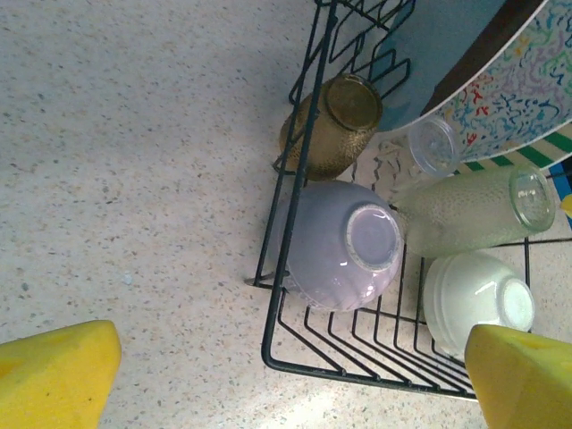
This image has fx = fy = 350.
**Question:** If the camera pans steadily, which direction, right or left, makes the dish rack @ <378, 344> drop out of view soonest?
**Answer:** left

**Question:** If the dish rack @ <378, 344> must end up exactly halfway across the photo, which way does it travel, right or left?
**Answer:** left

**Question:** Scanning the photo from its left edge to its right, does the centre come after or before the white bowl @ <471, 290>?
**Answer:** before

